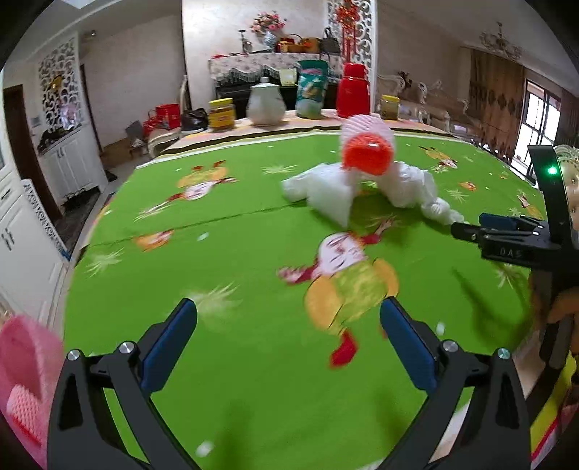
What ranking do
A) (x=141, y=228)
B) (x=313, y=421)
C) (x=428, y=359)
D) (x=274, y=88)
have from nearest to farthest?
(x=428, y=359)
(x=313, y=421)
(x=141, y=228)
(x=274, y=88)

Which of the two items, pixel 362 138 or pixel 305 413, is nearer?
pixel 305 413

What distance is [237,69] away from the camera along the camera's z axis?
5.772ft

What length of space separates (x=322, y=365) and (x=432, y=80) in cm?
498.4

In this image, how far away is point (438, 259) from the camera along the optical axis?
225mm

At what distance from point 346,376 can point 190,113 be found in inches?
101.87

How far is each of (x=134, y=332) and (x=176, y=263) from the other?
3.77 inches

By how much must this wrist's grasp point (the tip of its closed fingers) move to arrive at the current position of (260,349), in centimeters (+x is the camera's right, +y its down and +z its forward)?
(-2.3, 5.5, 3.2)

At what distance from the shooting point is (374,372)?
14.1 centimetres

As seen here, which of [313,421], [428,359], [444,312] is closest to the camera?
[428,359]

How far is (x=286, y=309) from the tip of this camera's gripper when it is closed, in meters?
0.07

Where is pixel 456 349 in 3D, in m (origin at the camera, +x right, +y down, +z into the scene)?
(0.064, 0.043, 0.059)

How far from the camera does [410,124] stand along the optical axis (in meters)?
0.78

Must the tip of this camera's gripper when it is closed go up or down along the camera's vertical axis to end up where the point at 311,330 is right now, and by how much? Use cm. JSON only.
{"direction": "down", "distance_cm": 4.3}

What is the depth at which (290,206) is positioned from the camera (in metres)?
0.31

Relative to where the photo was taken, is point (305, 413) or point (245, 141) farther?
point (245, 141)

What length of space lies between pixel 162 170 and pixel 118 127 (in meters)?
3.76

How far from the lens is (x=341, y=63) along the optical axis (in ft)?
6.78

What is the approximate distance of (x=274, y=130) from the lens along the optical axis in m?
0.62

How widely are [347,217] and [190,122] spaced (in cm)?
239.6

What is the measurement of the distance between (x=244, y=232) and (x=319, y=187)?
0.11 meters

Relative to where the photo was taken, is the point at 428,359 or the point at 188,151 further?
the point at 188,151

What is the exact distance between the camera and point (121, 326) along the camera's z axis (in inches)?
6.61

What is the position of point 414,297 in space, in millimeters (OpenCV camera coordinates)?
(123, 58, 189)

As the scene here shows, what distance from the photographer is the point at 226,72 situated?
5.705ft

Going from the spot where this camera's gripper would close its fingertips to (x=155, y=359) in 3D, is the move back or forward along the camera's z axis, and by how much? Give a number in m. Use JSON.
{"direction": "back", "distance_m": 0.067}

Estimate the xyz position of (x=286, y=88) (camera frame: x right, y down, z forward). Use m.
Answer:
(-0.021, -1.551, 1.936)
